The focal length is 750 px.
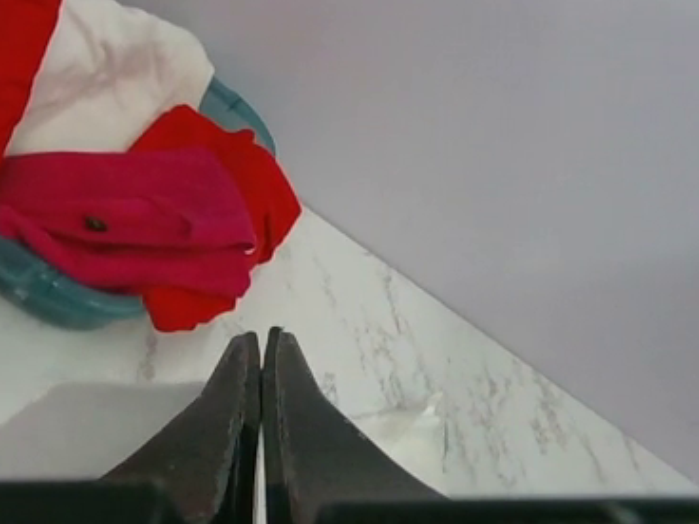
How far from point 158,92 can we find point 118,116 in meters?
0.053

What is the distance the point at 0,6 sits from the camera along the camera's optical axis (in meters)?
0.503

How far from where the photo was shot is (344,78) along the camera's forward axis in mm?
796

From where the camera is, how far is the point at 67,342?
577 millimetres

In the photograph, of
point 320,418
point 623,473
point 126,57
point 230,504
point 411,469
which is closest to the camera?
point 230,504

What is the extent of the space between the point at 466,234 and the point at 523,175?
0.328 ft

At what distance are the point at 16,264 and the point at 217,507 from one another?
485mm

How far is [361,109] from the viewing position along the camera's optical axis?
816 millimetres

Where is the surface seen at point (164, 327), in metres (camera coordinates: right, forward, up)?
(-0.137, 0.538, -0.048)

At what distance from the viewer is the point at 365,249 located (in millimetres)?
929

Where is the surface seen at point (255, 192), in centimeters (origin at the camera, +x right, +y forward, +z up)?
(-8.9, 69.4, 6.5)

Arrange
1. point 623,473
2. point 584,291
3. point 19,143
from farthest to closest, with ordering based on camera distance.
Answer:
point 623,473 > point 584,291 > point 19,143

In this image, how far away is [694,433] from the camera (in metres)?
1.046

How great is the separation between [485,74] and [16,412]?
548 mm

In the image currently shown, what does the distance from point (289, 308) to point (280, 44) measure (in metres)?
0.279

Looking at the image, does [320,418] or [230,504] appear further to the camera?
[320,418]

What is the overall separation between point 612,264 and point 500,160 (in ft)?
0.631

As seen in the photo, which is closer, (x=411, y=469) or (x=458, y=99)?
(x=411, y=469)

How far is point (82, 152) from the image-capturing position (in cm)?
64.6

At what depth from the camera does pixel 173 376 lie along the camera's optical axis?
2.056 feet

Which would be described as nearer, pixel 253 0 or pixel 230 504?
pixel 230 504

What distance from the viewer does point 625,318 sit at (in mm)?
942

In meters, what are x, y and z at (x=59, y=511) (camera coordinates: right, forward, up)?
(-0.013, 0.032, -0.011)
